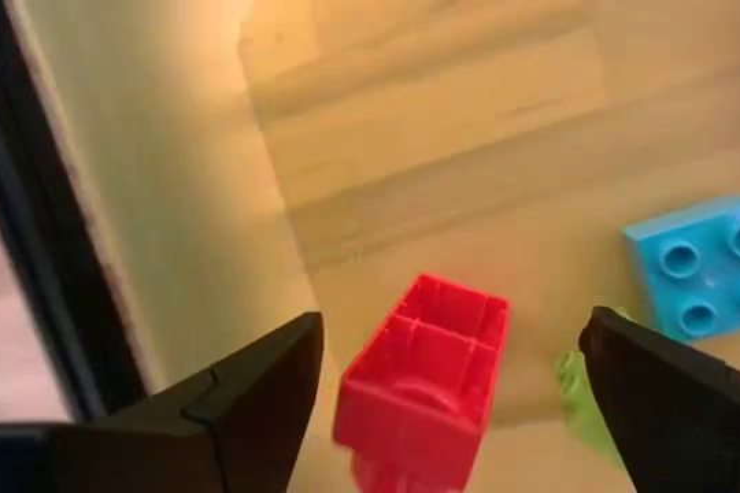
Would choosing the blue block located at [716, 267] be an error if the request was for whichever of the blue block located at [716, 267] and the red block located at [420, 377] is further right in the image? no
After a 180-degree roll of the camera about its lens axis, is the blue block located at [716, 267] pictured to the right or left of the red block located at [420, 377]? left
